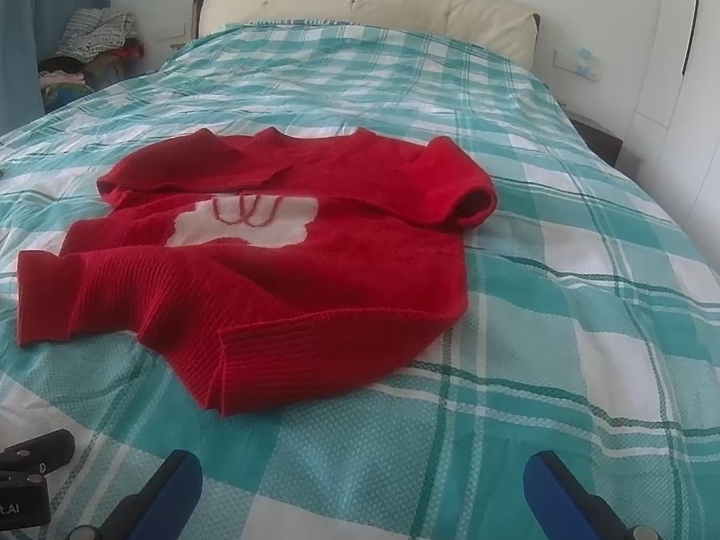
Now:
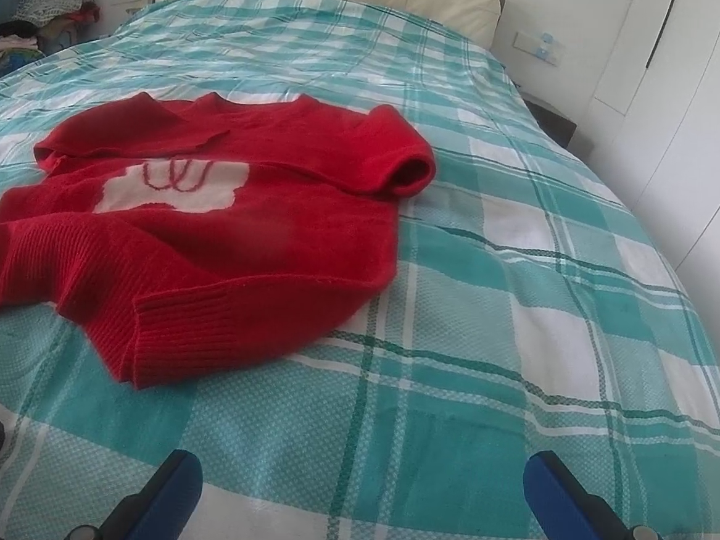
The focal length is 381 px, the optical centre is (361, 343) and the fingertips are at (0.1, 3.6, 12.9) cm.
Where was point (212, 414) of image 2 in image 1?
[298, 440]
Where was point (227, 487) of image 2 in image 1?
[314, 509]
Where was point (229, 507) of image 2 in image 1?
[314, 528]
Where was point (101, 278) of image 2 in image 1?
[183, 310]
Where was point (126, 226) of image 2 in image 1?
[207, 261]
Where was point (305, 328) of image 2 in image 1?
[386, 358]
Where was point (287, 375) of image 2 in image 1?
[370, 403]
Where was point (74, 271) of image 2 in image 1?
[155, 302]
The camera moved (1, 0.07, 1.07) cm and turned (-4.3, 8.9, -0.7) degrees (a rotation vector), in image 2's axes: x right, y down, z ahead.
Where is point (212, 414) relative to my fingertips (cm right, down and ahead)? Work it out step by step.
Match in image 1: (298, 440)
Lens distortion: too large to triangulate
Estimated depth ≈ 16.6 cm
Right of the camera ≈ -7.0 cm
Down from the camera ≈ 3.3 cm
From the fingertips = (right, down, depth) - fingertips = (-7.0, 3.3, 16.6) - (0.1, 3.6, 12.9) = (-7.1, -0.3, 3.7) cm
If I closed now, would that point be between the fingertips? no
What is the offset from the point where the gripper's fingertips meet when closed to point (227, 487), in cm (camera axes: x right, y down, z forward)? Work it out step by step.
Match in image 1: (314, 509)
Lens distortion: too large to triangulate
Estimated depth ≈ 14.7 cm
Right of the camera ≈ -5.7 cm
Down from the camera ≈ 6.1 cm
From the fingertips = (right, down, depth) - fingertips = (-5.7, 6.1, 14.7) - (0.1, 3.6, 12.9) = (-5.8, 2.5, 1.8) cm
If I closed now, would that point be between the fingertips? no
